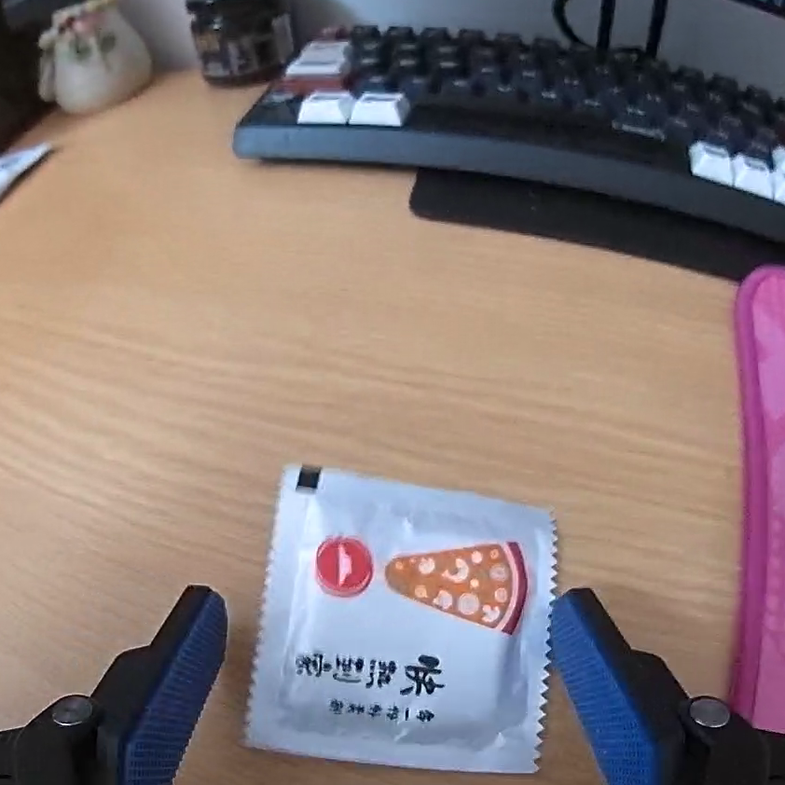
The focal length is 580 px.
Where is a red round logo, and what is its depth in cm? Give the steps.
Location: (346, 569)
Endpoints: (344, 537), (344, 596)
Apparent span = 596 - 537 = 59 px
Physical span ≈ 1.3 cm
Distance = focal length · physical span / apparent span = 580 · 1.3 / 59 = 12.8 cm
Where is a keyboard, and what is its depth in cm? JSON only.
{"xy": [636, 127], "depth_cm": 19.0}
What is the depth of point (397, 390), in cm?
16.0
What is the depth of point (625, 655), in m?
0.086
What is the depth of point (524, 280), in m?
0.181
